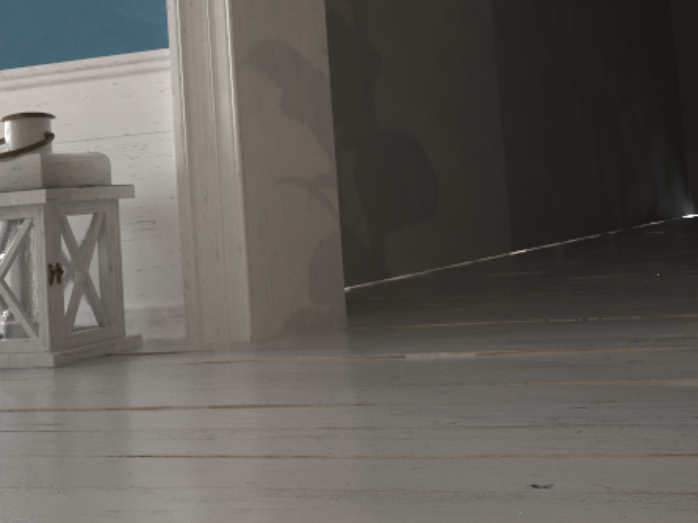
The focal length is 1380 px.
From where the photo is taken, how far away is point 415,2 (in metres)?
4.72

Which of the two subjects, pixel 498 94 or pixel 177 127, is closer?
pixel 177 127

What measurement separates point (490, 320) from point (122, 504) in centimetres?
154

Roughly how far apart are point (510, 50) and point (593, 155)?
1.16m

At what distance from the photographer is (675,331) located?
7.65 ft

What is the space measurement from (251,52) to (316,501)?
170 cm

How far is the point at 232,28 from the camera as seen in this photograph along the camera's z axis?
9.05 feet

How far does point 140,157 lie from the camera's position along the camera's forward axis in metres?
2.90

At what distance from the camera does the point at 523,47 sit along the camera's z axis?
5.74 meters

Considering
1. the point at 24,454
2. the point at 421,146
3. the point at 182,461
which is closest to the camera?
the point at 182,461

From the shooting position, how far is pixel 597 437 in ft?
4.74

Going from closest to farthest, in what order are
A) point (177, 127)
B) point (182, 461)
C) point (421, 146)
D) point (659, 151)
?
point (182, 461)
point (177, 127)
point (421, 146)
point (659, 151)

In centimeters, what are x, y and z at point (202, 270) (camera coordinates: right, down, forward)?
(-29, 1, 281)

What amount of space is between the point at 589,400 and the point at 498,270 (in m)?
2.74

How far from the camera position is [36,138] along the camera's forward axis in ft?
8.96

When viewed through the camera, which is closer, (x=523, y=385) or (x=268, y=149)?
(x=523, y=385)

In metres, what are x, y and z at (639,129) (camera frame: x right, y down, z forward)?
(1.57, -0.70, 7.39)

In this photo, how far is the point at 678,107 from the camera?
829 centimetres

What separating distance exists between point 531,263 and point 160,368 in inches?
93.6

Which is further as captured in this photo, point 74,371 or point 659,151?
point 659,151

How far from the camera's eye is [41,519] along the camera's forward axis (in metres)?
1.30

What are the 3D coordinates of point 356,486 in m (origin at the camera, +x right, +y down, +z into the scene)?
(0.01, 0.20, 1.32)

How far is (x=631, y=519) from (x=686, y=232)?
16.9 feet
